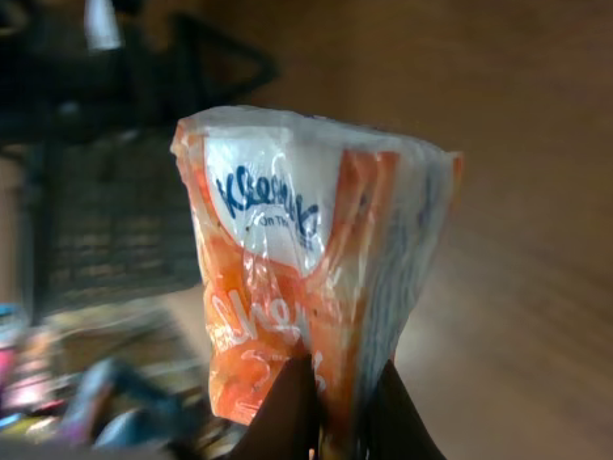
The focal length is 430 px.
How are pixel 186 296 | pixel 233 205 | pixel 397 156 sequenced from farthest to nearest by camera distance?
pixel 186 296 → pixel 233 205 → pixel 397 156

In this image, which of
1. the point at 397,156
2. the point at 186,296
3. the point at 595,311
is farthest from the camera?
the point at 186,296

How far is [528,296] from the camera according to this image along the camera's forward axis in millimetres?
308

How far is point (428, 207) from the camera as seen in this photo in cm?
8.2

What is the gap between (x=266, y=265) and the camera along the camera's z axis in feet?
0.30

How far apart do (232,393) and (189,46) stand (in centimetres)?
24.7

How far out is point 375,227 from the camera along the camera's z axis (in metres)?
0.07

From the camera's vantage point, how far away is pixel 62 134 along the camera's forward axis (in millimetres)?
280

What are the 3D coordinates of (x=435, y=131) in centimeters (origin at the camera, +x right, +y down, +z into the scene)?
(11.8, -9.0, 38.1)

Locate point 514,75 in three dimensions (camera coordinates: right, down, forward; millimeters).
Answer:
(163, -121, 321)

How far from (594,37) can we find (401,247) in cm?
29.6

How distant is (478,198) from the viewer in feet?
1.13

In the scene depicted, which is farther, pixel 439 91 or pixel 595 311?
pixel 439 91

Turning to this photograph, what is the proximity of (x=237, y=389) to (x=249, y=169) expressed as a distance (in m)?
0.06

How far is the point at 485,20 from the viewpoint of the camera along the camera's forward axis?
0.34 meters

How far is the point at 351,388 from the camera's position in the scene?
78mm

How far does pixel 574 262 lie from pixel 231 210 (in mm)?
277

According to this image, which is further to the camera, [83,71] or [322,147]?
[83,71]

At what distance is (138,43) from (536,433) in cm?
38.9

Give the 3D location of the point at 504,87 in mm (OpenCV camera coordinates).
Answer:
(158, -114, 327)

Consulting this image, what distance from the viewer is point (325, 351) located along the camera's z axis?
0.08 metres

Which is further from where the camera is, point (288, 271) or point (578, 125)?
point (578, 125)

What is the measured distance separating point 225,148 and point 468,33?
34.0 centimetres
